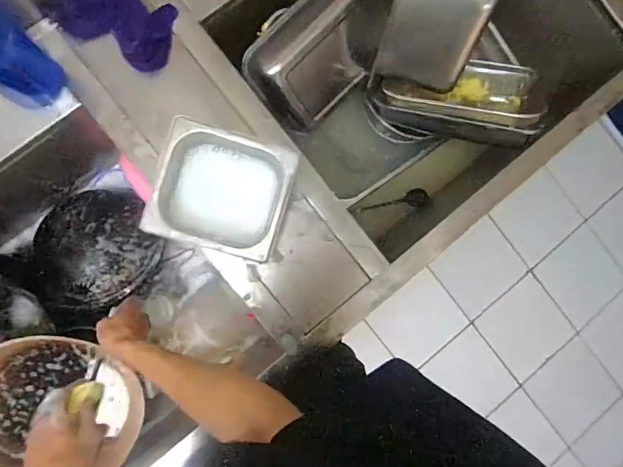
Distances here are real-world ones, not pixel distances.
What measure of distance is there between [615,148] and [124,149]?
6.076 ft

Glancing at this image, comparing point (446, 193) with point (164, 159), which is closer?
point (164, 159)

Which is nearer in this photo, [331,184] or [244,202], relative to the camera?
[244,202]

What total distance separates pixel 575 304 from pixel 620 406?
0.412 m

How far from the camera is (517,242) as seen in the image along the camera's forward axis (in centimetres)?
168.7

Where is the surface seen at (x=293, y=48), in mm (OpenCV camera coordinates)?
(-31, -313, 702)

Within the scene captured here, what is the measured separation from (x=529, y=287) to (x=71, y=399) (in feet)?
5.264

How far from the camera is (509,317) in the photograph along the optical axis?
1.645 meters

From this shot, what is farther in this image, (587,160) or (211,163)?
(587,160)

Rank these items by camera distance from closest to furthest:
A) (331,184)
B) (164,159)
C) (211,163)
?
(164,159) < (211,163) < (331,184)

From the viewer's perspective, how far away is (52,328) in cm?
76.5

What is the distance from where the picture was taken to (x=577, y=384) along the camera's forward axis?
1.565m

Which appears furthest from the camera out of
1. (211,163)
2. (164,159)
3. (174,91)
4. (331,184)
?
(331,184)

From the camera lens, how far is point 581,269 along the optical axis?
67.58 inches

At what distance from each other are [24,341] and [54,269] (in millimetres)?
133

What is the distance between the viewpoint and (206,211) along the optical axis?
24.41 inches

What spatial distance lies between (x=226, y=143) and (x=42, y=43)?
1.094ft

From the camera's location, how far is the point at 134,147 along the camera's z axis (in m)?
0.653

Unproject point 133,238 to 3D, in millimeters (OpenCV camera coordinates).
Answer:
(-340, 10, 790)

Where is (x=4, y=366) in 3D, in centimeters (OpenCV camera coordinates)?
(-54.0, 23.3, 72.8)

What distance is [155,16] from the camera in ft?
2.077

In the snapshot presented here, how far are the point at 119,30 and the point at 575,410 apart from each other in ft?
6.130

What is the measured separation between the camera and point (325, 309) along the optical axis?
0.670m
